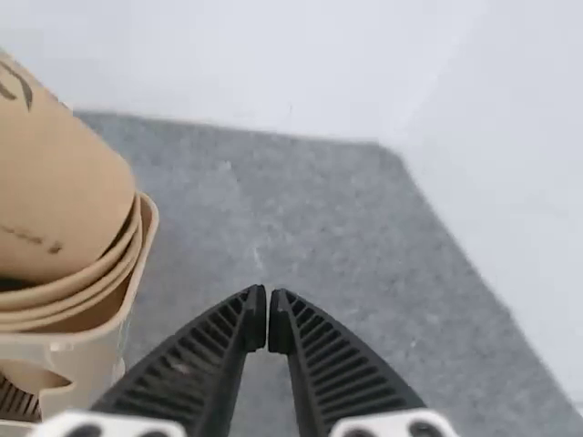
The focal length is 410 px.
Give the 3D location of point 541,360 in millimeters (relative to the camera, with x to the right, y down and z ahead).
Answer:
(256, 151, 437)

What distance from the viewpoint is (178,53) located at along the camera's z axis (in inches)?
18.67

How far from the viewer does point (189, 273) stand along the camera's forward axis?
14.06 inches

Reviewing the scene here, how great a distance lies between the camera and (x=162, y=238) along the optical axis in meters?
0.374

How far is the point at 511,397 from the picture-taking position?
0.389 meters

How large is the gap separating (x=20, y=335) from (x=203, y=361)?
8.8cm

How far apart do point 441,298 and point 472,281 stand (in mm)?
65

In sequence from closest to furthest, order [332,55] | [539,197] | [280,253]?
1. [280,253]
2. [539,197]
3. [332,55]

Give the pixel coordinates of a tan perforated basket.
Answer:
[55,365]

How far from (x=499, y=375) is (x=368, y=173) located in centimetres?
30.4

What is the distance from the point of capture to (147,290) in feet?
1.089

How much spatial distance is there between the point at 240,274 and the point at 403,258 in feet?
0.660

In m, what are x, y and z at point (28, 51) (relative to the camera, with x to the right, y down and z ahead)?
(-0.274, -0.169, 0.413)

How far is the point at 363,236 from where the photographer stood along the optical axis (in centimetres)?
47.9

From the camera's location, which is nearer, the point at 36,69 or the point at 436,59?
the point at 36,69

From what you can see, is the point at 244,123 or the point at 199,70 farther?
the point at 244,123

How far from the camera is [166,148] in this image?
1.530 feet

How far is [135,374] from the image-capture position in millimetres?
85
